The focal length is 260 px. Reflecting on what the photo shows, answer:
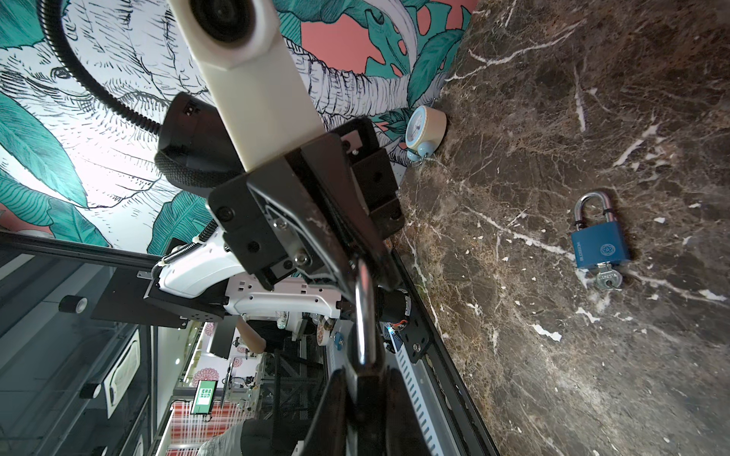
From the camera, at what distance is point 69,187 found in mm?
579

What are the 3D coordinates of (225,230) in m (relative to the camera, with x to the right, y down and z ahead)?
(-0.071, -0.003, 0.134)

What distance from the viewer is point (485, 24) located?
474mm

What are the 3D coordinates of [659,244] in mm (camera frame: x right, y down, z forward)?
(244, 6, 209)

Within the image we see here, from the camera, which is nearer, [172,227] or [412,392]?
[412,392]

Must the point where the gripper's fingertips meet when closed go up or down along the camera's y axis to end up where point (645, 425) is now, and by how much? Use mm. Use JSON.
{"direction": "down", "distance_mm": 86}

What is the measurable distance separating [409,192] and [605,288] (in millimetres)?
427

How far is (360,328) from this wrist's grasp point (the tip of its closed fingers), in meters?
0.029

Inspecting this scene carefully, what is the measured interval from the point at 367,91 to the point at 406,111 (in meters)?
0.111

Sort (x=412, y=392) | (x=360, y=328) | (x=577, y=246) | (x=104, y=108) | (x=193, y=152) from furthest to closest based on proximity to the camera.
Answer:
(x=104, y=108) > (x=412, y=392) > (x=577, y=246) > (x=193, y=152) > (x=360, y=328)

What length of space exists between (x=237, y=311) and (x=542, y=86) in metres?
0.547

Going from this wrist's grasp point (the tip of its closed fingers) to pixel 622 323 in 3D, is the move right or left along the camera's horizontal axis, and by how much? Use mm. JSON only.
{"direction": "right", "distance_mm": 226}

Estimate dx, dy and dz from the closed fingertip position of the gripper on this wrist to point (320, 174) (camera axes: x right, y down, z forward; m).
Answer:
(-0.016, -0.074, 0.012)

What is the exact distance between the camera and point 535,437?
265 mm

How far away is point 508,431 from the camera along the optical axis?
0.290 meters

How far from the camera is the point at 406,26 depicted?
55.6 cm

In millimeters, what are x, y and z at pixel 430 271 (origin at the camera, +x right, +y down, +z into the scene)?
(130, 62, 484)

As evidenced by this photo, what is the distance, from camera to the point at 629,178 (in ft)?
0.773

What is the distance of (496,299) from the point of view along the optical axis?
34.0 cm

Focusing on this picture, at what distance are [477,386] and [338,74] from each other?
2.013 feet

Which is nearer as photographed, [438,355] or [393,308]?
[438,355]

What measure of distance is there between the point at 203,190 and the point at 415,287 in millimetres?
417

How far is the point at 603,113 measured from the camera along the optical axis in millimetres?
265

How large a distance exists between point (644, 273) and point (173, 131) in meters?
0.381

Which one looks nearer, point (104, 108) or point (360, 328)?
point (360, 328)

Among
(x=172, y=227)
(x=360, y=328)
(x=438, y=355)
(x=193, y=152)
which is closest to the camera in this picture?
(x=360, y=328)

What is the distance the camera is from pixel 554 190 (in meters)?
0.297
